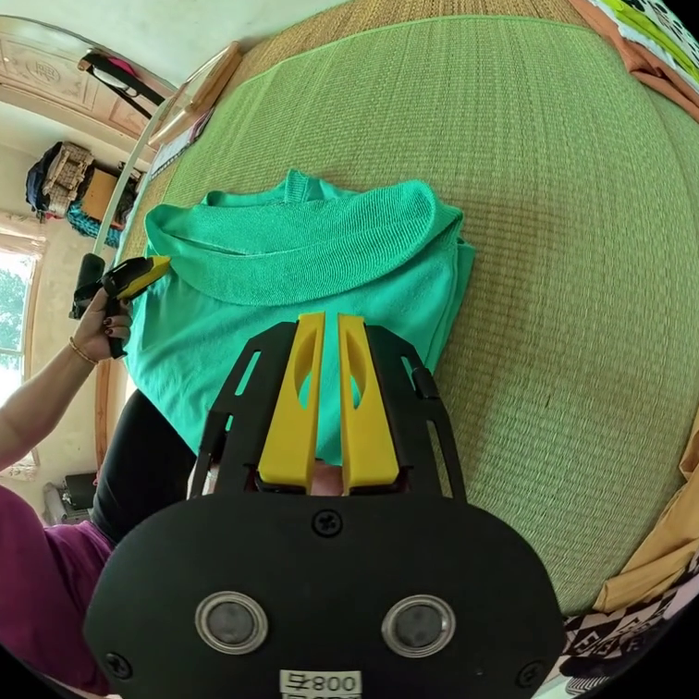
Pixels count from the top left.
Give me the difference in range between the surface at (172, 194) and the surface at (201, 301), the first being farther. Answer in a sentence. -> That's about 17.0 cm.
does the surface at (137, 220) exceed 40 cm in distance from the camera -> Yes.
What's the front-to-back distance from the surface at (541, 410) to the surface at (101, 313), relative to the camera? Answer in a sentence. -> My estimate is 9.6 cm.
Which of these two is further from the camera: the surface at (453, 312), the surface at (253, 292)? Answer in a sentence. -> The surface at (253, 292) lies farther out.
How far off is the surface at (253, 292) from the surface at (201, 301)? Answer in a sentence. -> That's roughly 11.6 cm.
